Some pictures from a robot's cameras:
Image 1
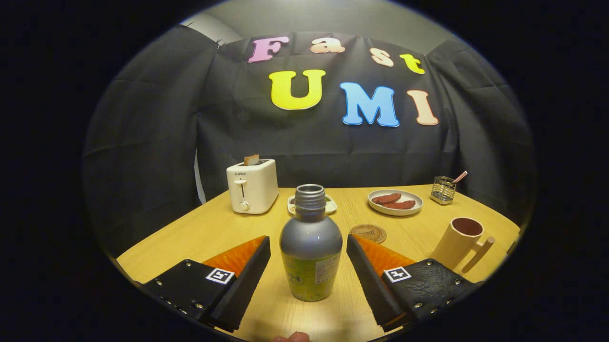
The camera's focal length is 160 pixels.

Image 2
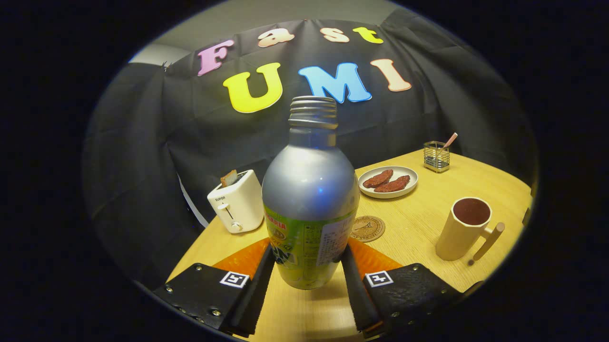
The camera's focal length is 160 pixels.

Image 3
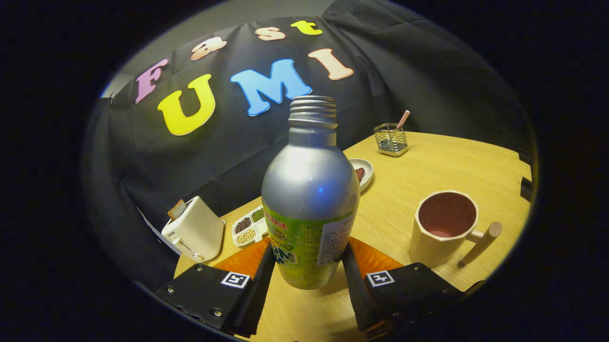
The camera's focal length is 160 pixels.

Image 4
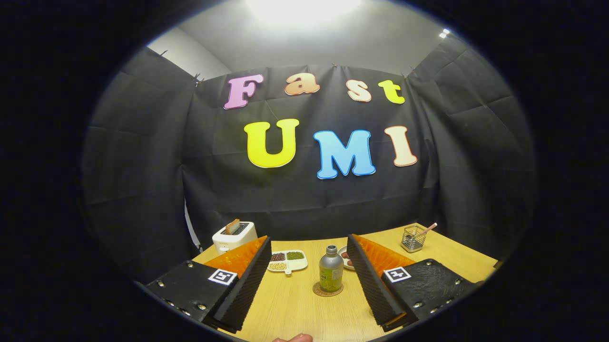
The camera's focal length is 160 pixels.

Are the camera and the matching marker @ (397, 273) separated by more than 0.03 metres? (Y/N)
Y.
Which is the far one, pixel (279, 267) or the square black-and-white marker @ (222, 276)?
pixel (279, 267)
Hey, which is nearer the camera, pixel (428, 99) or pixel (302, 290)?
pixel (302, 290)
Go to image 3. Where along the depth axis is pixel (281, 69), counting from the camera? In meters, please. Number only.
0.619
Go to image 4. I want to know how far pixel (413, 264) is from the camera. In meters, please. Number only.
0.065
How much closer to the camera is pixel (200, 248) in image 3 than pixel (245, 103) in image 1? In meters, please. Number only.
0.410
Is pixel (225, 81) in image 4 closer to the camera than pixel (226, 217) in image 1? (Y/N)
N.
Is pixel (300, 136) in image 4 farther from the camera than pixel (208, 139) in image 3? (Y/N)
Y.
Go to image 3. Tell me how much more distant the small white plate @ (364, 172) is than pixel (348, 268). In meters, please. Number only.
0.348
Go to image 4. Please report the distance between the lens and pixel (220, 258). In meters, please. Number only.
0.089
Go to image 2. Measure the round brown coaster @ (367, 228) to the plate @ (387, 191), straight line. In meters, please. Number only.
0.160
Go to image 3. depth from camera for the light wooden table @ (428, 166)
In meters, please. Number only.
0.353
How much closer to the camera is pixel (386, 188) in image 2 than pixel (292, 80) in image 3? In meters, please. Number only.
0.232
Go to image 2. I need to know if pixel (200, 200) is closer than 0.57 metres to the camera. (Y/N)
N.
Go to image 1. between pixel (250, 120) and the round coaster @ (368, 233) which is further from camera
pixel (250, 120)
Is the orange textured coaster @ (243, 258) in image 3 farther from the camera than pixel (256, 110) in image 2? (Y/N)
N.
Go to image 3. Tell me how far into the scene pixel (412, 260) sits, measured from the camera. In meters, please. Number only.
0.166
